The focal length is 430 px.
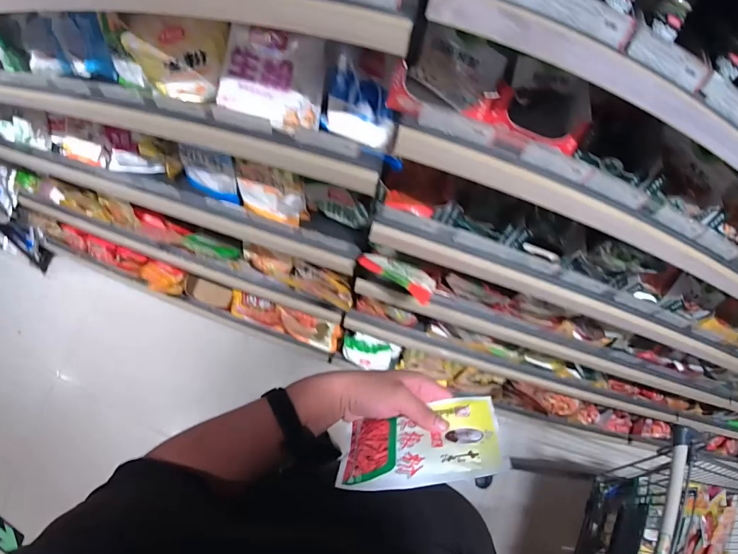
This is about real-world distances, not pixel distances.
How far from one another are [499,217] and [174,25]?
57.9 cm

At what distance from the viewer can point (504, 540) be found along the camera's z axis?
145.1cm

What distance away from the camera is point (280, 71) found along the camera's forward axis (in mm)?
540

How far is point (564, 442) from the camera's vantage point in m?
1.561

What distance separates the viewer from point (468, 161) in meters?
0.515

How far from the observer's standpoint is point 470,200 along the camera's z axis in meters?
0.693

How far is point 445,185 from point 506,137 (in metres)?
0.200

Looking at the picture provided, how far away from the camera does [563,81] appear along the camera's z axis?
492 millimetres

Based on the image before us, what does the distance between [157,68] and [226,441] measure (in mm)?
527

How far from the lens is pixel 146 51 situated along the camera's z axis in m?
0.491

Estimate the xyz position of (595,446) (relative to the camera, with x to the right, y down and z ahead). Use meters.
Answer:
(0.981, 0.711, 1.554)

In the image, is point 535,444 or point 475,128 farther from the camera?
point 535,444

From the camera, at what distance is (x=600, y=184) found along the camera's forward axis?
50.9cm

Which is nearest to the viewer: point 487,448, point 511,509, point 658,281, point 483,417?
point 487,448

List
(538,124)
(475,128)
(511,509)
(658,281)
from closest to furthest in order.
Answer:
(475,128) < (538,124) < (658,281) < (511,509)

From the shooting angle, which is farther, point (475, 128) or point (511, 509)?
point (511, 509)

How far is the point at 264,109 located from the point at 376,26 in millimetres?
269

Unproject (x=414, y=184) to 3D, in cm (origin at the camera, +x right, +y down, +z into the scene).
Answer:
(7.7, -14.9, 69.6)

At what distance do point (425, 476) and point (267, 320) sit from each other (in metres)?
1.082

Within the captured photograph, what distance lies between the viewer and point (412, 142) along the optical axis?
510 mm

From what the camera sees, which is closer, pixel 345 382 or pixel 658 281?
pixel 345 382

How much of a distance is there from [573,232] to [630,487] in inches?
30.74

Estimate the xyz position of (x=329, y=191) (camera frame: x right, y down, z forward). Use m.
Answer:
(-0.070, -0.155, 0.775)
